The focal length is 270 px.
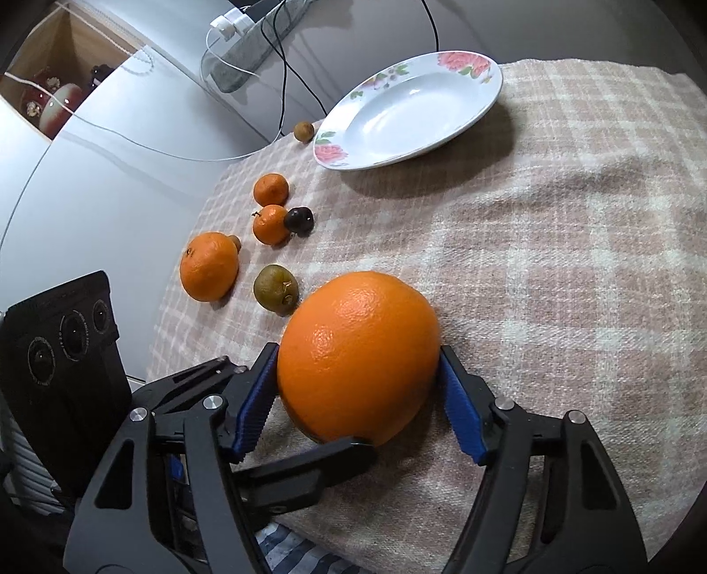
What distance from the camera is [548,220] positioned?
11.7cm

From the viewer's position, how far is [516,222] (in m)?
0.128

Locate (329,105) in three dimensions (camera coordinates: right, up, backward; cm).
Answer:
(-5.4, 35.4, -47.1)

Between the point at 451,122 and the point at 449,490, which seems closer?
the point at 449,490

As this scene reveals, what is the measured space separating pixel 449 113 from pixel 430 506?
0.262 metres

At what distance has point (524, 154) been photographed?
0.139 metres

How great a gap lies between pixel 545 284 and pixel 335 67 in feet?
1.603

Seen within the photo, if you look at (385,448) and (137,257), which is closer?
(385,448)

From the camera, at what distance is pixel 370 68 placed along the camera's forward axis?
0.368 metres

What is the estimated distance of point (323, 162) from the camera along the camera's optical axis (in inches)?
7.93

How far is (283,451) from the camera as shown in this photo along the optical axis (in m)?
0.146

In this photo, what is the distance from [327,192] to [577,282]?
0.212m

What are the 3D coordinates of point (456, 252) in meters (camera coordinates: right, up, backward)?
(0.055, 0.014, -0.141)

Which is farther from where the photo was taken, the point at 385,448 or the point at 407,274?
the point at 407,274

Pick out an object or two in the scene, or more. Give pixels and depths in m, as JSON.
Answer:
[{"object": "dark fruit", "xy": [299, 218], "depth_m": 0.220}, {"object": "kiwi", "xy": [275, 290], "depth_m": 0.185}, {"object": "bare plate", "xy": [464, 101], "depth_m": 0.174}]

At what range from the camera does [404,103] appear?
226mm

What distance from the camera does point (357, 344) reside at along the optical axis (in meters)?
0.087

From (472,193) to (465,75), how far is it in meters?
0.131
